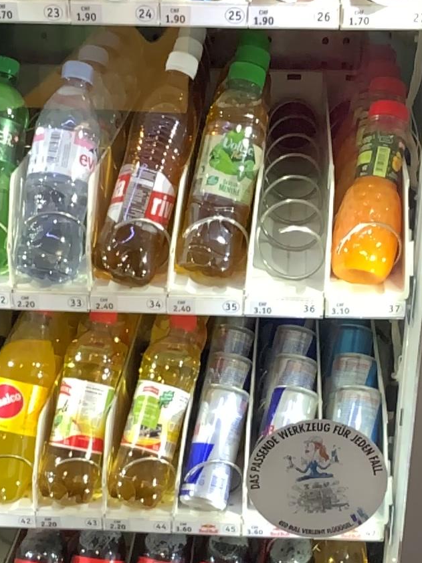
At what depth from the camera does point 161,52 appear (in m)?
1.13

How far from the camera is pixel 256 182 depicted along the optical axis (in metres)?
1.11

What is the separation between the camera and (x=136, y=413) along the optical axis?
1.19 meters

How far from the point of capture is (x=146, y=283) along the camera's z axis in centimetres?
108

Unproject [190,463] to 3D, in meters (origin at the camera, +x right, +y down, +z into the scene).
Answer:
(-0.02, 0.20, 1.18)

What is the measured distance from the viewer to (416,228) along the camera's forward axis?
1054 millimetres

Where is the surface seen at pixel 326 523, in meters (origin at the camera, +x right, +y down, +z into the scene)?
(0.11, 0.23, 0.99)

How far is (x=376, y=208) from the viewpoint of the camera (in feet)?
3.64

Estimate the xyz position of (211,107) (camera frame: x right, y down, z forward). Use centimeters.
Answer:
(0, -18, 115)

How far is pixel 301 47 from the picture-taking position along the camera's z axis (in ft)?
4.98

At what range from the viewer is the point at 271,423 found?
105 centimetres

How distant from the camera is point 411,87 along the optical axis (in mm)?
1251
